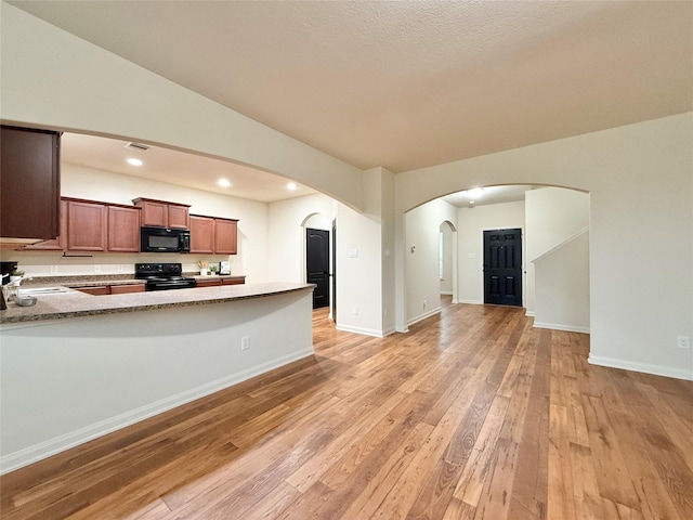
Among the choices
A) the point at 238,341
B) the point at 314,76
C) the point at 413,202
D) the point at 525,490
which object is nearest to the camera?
the point at 525,490

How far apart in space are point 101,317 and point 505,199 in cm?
789

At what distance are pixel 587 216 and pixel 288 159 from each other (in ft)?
19.1

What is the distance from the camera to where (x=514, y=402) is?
8.00 ft

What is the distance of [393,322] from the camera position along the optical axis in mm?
4789

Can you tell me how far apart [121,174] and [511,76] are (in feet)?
19.4

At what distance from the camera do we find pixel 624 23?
1739 millimetres

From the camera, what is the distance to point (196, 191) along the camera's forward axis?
5883 millimetres

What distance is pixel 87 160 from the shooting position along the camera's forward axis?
4.21m

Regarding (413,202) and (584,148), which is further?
(413,202)

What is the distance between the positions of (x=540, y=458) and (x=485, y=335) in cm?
302

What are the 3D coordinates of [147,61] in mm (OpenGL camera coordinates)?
(-1486, 1486, -2061)

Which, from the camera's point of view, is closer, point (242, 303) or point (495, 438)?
point (495, 438)

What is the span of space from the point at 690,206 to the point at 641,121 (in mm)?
1026

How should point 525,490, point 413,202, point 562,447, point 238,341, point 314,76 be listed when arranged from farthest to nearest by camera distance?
point 413,202 → point 238,341 → point 314,76 → point 562,447 → point 525,490

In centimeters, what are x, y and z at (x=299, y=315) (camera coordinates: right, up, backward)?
(-61, -72, -354)

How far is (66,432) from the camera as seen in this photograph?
1.85 metres

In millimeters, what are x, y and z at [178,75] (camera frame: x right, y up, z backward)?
(-1352, 1483, -2213)

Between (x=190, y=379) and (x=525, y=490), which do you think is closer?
(x=525, y=490)

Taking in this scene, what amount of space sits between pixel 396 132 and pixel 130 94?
250 cm

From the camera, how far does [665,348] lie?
2.96 m

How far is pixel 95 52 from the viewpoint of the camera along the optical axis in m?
1.92

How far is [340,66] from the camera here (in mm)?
2111
